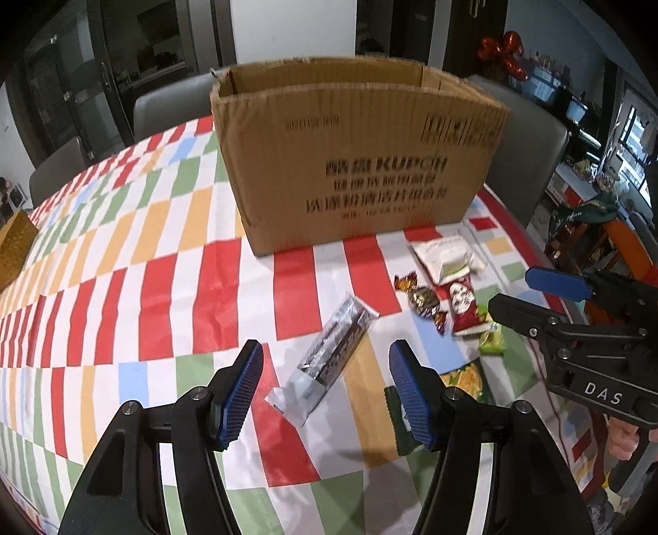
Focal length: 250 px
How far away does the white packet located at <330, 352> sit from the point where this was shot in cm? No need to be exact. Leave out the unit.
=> 17
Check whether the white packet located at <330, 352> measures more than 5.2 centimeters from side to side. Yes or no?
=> no
